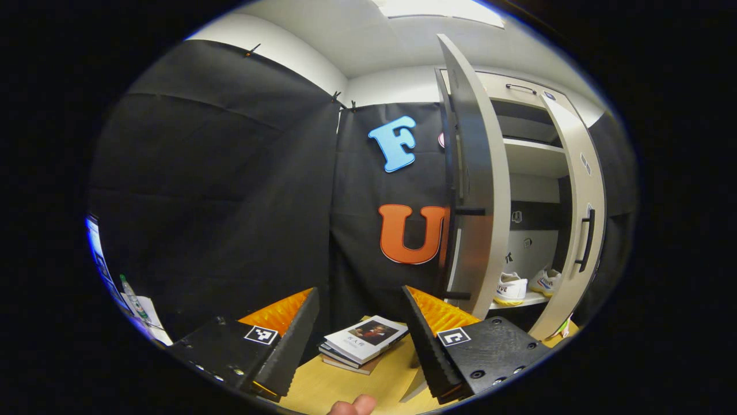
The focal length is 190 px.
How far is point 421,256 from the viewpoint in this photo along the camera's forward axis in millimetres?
772

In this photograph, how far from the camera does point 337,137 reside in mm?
961

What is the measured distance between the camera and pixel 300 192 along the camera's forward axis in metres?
0.740

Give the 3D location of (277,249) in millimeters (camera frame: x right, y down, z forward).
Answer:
(-350, 188, 645)

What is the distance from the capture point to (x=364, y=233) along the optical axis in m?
0.856

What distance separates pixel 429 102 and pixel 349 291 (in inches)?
50.38

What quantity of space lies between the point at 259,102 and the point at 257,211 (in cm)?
48.5

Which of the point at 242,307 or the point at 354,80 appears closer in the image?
the point at 242,307

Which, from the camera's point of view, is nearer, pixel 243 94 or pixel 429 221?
pixel 243 94

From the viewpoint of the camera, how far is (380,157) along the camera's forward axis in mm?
925

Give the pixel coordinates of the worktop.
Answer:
(322,387)

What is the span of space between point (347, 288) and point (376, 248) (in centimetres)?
29.4

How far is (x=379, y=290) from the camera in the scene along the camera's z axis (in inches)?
31.62

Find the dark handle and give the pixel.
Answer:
[469, 211]

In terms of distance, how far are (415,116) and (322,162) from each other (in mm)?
596

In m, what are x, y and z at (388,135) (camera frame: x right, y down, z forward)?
(0.119, -0.444, 0.930)

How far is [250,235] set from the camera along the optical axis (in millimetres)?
557

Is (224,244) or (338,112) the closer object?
(224,244)

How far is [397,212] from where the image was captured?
850mm
